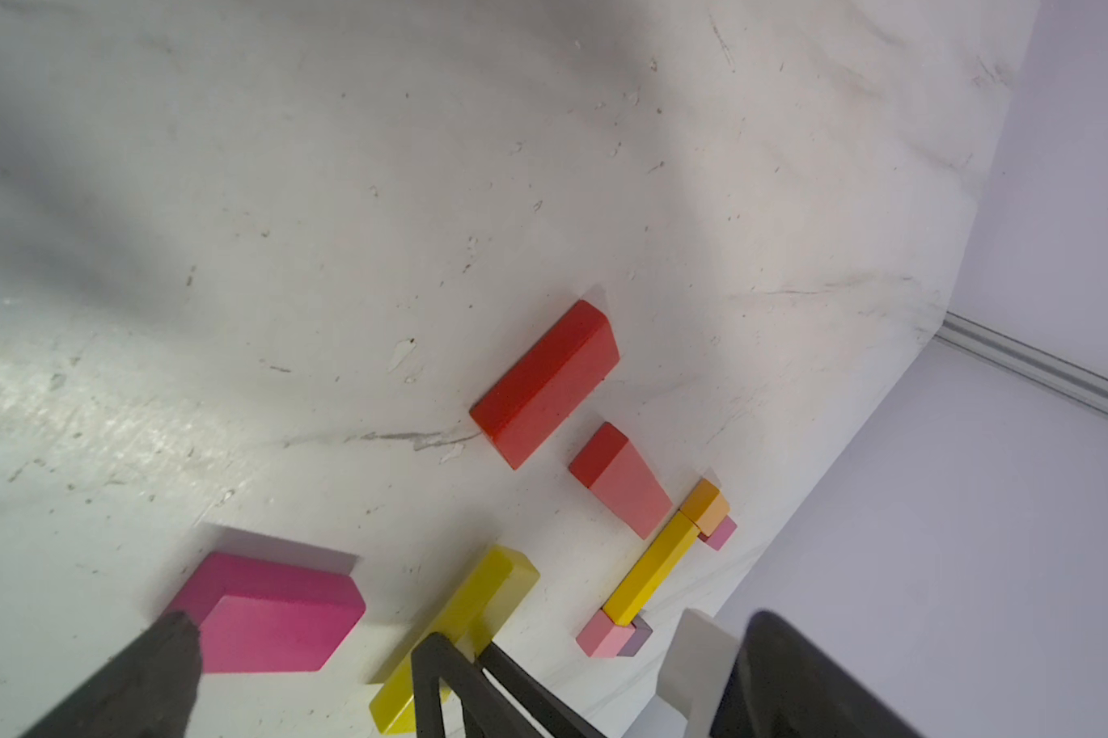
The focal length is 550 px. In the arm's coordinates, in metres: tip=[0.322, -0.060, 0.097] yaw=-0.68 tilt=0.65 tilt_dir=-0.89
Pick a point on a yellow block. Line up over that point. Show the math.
Yellow block: at (670, 544)
Where the gripper would land: (300, 386)
Gap right in the image ≈ 0.232 m
Gap up in the image ≈ -0.252 m
Image right, in the arm's axes = (cos(yaw), sin(yaw)) = (cos(-0.68), sin(-0.68)) = (0.778, -0.629)
Image up, in the arm's axes = (-sin(yaw), cos(yaw)) = (0.629, 0.778)
Move = gap right × image right + gap up × image up = 0.232 × (0.778, -0.629) + (-0.252) × (0.629, 0.778) = (0.022, -0.342) m
New position = tip + move = (0.322, -0.060) + (0.022, -0.342) = (0.344, -0.402) m
Distance to move = √(0.022² + (-0.342)²) = 0.343 m
Lined up to begin with (within 0.02 m)? 0.343 ≥ 0.02, so no
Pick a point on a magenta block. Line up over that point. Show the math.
Magenta block: at (276, 614)
Where the gripper would land: (300, 386)
Gap right in the image ≈ -0.024 m
Gap up in the image ≈ -0.064 m
Image right, in the arm's axes = (cos(yaw), sin(yaw)) = (cos(-0.68), sin(-0.68)) = (0.778, -0.629)
Image up, in the arm's axes = (-sin(yaw), cos(yaw)) = (0.629, 0.778)
Move = gap right × image right + gap up × image up = -0.024 × (0.778, -0.629) + (-0.064) × (0.629, 0.778) = (-0.059, -0.035) m
New position = tip + move = (0.322, -0.060) + (-0.059, -0.035) = (0.263, -0.095) m
Distance to move = √((-0.059)² + (-0.035)²) = 0.069 m
Lined up to begin with (within 0.02 m)? 0.069 ≥ 0.02, so no
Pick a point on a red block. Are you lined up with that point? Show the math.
Red block: at (573, 358)
Where the gripper would land: (300, 386)
Gap right in the image ≈ 0.093 m
Gap up in the image ≈ -0.025 m (measured in the arm's xy plane; from this camera angle, the point appears above the landing spot)
Image right, in the arm's axes = (cos(yaw), sin(yaw)) = (cos(-0.68), sin(-0.68)) = (0.778, -0.629)
Image up, in the arm's axes = (-sin(yaw), cos(yaw)) = (0.629, 0.778)
Move = gap right × image right + gap up × image up = 0.093 × (0.778, -0.629) + (-0.025) × (0.629, 0.778) = (0.057, -0.078) m
New position = tip + move = (0.322, -0.060) + (0.057, -0.078) = (0.379, -0.138) m
Distance to move = √(0.057² + (-0.078)²) = 0.097 m
Lined up (within 0.02 m)? 0.097 ≥ 0.02, so no
